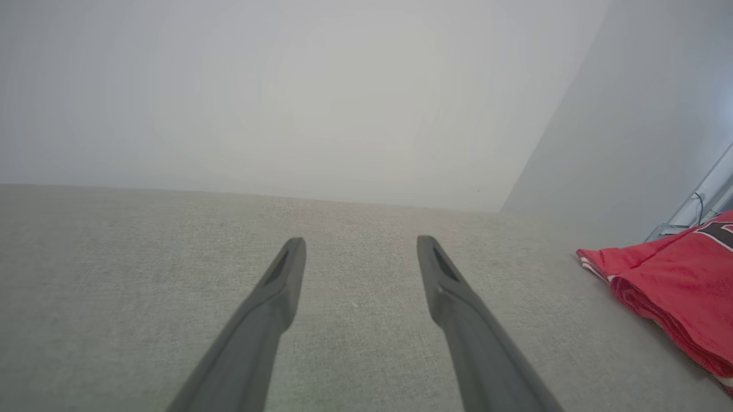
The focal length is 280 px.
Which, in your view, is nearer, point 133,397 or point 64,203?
point 133,397

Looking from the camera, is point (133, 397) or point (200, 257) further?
point (200, 257)

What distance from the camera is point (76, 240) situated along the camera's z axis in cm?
21.3

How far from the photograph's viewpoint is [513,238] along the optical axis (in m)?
0.333

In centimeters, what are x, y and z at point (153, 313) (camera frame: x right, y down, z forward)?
(-13.2, 7.3, 17.2)

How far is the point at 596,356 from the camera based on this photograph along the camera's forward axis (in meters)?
0.208

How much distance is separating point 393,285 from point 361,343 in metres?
0.058

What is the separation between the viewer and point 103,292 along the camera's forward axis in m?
0.177

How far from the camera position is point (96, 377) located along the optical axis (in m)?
0.137

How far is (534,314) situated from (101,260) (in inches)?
13.32

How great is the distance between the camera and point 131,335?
0.520ft

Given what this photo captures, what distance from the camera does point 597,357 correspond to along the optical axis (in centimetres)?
20.6

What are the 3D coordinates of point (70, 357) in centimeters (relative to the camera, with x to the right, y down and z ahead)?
(-15.9, 8.7, 14.2)

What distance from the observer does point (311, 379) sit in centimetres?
15.7

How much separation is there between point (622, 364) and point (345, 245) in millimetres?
240

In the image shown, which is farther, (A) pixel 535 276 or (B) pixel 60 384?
(A) pixel 535 276

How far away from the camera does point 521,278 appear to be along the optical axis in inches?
10.50

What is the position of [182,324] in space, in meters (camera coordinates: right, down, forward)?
(-0.112, 0.079, 0.170)

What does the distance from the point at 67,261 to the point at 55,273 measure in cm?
1.3

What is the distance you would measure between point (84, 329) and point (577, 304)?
0.372m

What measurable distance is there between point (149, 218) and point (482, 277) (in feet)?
1.006
